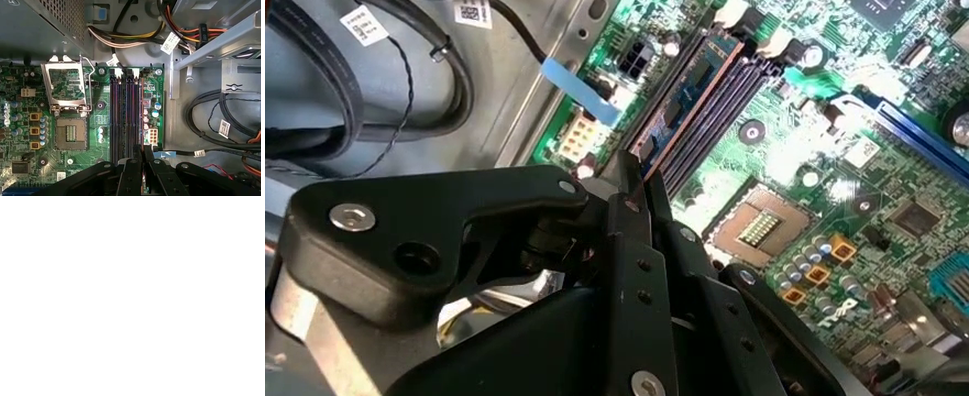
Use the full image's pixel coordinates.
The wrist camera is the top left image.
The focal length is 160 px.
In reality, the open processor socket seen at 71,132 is 0.038 m wide.
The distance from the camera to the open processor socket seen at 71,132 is 0.206 m.
